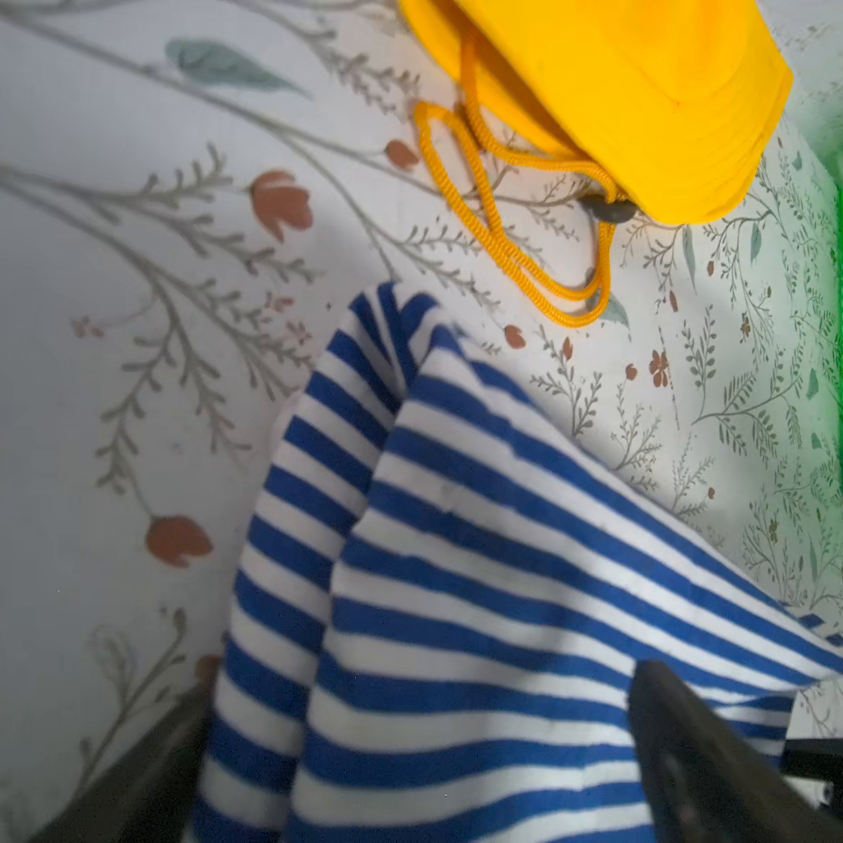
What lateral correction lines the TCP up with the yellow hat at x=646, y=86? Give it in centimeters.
6.9 cm to the right.

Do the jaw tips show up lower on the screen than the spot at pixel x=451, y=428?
Yes.

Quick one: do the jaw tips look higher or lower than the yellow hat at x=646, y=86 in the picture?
Lower.

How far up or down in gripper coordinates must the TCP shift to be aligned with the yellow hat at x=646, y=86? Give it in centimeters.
11.1 cm up.

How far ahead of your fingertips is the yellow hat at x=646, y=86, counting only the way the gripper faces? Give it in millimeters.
141 mm.

